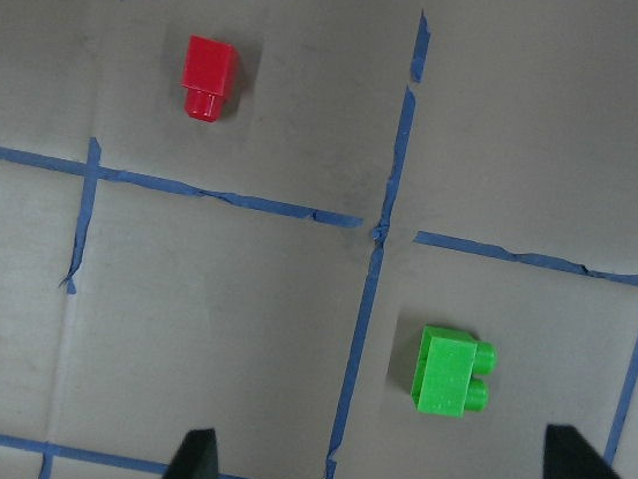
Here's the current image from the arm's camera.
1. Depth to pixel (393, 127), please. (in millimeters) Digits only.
431
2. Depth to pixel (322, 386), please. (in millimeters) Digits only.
459
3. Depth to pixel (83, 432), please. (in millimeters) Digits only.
466
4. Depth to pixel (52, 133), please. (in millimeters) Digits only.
434
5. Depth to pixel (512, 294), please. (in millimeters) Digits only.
446
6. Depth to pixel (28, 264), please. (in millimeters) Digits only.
448
